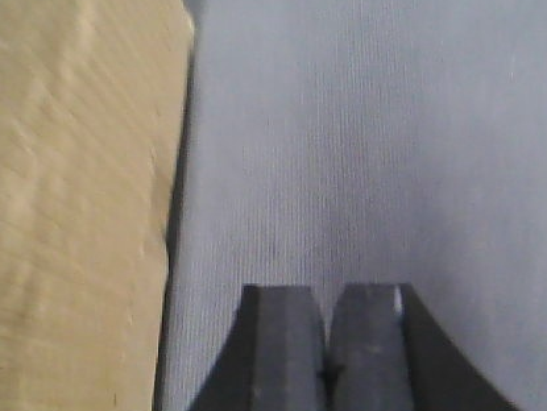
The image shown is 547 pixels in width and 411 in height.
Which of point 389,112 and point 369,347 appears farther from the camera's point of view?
point 389,112

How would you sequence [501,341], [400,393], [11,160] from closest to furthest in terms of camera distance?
[400,393] → [11,160] → [501,341]

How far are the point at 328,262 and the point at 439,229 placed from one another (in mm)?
62

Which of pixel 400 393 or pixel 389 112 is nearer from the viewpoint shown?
pixel 400 393

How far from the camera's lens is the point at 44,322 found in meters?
0.190

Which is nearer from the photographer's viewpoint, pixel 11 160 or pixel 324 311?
pixel 11 160

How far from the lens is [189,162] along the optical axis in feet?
1.277

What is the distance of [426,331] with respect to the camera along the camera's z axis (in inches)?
3.80

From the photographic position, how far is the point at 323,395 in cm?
8.7

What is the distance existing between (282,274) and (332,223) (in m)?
0.040

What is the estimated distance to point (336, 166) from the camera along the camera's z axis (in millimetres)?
376

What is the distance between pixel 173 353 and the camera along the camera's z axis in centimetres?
34.5

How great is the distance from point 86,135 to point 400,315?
0.162 m

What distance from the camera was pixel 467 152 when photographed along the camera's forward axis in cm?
36.2

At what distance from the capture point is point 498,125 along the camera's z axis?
36.3 centimetres

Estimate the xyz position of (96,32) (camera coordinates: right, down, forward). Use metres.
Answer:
(-0.067, -0.066, 0.251)

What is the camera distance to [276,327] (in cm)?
10.0

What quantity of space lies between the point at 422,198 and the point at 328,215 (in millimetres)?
53

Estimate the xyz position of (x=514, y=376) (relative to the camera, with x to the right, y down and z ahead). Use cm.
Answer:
(11.5, 8.1, 31.2)

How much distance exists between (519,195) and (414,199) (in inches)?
2.22

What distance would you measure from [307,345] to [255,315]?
0.012m

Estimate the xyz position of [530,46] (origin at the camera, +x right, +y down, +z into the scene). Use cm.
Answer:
(15.5, -9.6, 37.9)

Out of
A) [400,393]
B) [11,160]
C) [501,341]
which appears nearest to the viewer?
[400,393]
